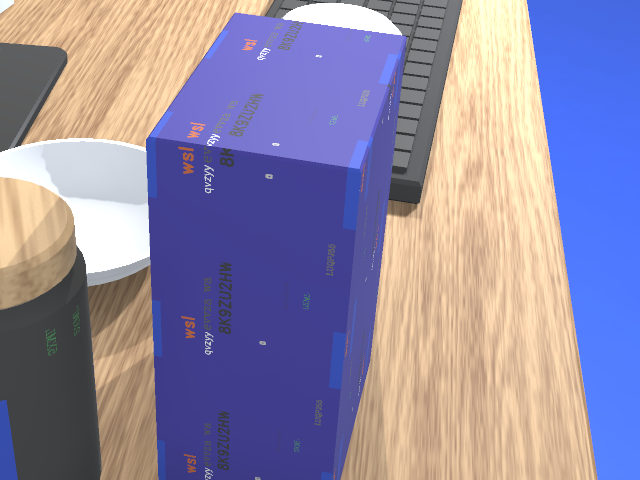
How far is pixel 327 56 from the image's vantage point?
363 millimetres

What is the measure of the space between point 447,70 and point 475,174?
0.121 metres

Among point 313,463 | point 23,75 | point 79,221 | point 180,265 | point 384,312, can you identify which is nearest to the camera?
point 180,265

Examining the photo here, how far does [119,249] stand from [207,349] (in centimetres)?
18.0

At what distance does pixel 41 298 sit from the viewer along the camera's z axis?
329mm

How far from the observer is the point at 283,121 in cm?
32.3

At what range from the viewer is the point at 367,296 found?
15.56 inches

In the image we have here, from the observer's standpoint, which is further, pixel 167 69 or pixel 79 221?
pixel 167 69

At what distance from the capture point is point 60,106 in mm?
641

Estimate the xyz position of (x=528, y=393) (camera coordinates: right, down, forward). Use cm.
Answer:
(8.8, 6.5, 45.7)

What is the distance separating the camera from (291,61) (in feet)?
1.174

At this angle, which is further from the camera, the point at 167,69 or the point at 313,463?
the point at 167,69

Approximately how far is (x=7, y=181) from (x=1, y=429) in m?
0.080

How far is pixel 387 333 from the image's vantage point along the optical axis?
1.589 feet

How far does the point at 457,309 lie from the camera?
502mm

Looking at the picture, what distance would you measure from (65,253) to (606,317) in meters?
1.561

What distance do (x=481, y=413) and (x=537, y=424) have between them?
0.076ft

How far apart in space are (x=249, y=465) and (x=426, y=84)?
340mm

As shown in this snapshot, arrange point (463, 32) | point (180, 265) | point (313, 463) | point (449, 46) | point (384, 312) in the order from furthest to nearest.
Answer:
point (463, 32) → point (449, 46) → point (384, 312) → point (313, 463) → point (180, 265)

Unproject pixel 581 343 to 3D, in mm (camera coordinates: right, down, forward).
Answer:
(419, 166, 1725)

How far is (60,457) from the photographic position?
36.1 cm

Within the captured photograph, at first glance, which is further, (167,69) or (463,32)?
(463,32)

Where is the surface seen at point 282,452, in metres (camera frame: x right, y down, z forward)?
(-0.013, 0.073, 0.371)
